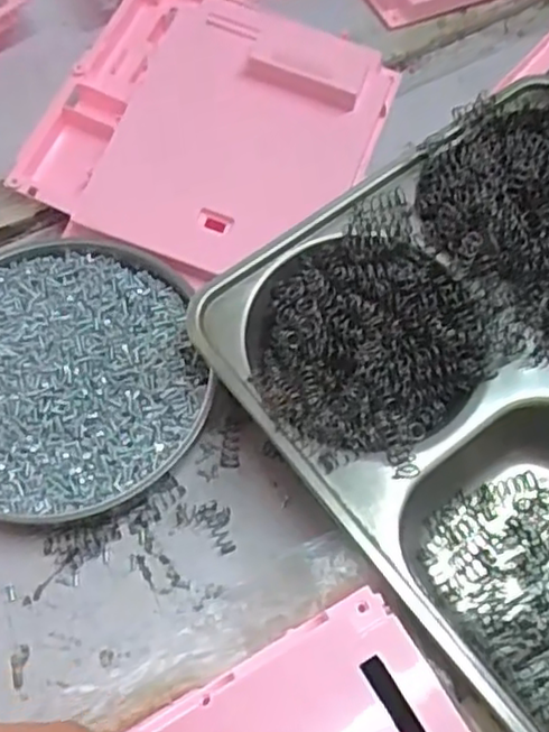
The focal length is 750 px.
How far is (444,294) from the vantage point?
1.019 ft

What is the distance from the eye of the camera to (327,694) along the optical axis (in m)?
0.235

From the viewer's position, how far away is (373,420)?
295 mm

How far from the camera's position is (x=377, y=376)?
30.4cm

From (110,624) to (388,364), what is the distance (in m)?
0.152

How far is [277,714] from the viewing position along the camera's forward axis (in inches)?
9.13

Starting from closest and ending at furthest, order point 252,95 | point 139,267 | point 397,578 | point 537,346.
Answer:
point 397,578, point 537,346, point 139,267, point 252,95

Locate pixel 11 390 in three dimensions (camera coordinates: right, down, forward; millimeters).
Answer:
(-114, 11, 325)

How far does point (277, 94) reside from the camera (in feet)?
1.293

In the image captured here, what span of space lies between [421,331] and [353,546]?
0.092 metres

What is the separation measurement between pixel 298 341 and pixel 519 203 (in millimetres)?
108

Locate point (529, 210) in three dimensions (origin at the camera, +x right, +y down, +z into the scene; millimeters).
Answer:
(106, -65, 313)

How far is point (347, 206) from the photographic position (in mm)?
331

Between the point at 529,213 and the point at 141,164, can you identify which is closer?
the point at 529,213

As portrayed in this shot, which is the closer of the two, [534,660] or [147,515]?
[534,660]

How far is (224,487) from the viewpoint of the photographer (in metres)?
0.328

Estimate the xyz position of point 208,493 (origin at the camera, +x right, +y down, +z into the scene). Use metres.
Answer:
(-0.028, 0.056, 0.326)

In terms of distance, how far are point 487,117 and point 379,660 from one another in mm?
243

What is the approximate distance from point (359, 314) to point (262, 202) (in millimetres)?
136

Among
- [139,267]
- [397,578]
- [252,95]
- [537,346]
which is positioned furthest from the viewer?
[252,95]

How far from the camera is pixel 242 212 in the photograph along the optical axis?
1.402 ft

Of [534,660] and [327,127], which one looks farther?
[327,127]

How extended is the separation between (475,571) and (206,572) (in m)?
0.109
